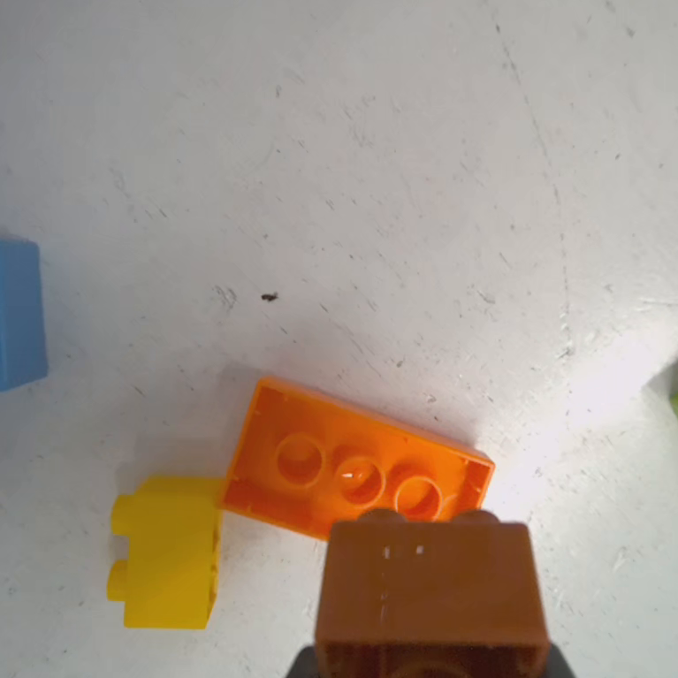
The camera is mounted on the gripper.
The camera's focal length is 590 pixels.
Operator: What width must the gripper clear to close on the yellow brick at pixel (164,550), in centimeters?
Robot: 2.2 cm.
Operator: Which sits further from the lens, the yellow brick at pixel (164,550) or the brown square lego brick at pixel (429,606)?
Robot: The yellow brick.
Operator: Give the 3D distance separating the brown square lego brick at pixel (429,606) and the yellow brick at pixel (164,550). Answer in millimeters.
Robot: 89 mm.
